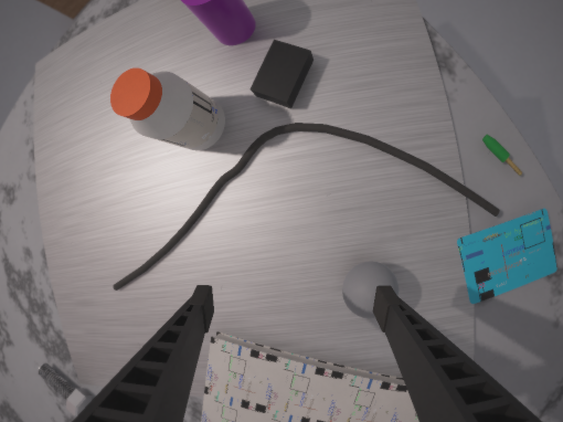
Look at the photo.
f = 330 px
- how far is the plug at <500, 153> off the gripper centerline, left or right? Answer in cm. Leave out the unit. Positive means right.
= +15.8
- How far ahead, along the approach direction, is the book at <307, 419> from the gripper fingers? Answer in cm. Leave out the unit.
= 4.5
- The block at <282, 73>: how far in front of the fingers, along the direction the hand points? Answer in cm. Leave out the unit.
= 11.0
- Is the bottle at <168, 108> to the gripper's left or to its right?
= left
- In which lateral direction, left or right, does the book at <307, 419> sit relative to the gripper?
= right
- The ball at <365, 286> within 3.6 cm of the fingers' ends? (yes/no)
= No
